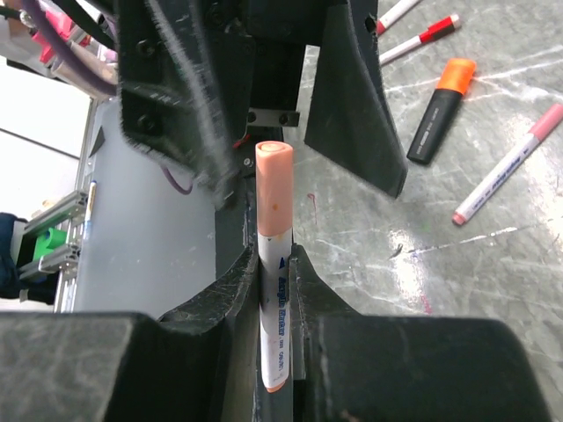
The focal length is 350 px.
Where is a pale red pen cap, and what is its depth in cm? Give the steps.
Pixel: (274, 156)
Edge pixels: (273, 140), (276, 235)
Span in pixels = sqrt((276 - 273)^2 + (235 - 140)^2) = 95 px
Physical span ≈ 3.4 cm
Distance = focal length * physical span / span in pixels = 350 * 3.4 / 95 = 12.5 cm
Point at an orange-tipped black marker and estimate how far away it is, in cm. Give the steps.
Pixel: (452, 87)
Edge pixels: (417, 162), (465, 59)
Span in pixels = sqrt((465 - 417)^2 + (162 - 59)^2) = 114 px
Physical span ≈ 10.8 cm
Distance = focal length * physical span / span in pixels = 350 * 10.8 / 114 = 33.2 cm
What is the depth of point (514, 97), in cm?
30.7
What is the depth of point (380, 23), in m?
0.409
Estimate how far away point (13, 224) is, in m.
0.850
